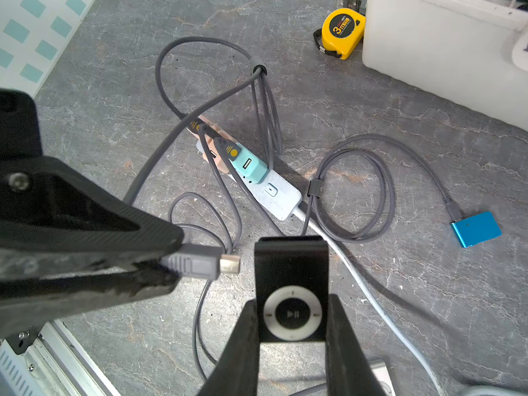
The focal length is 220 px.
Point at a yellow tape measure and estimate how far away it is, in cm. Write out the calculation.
Position in the image: (341, 32)
Endpoints: (324, 21), (357, 44)
Span in pixels = √((357 − 324)² + (44 − 21)²) = 40 px
Actual span ≈ 5.7 cm
Depth = focal length × actual span ÷ span in pixels = 220 × 5.7 ÷ 40 = 31.4 cm
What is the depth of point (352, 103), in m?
0.32
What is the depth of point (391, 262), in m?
0.28
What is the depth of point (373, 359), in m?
0.27
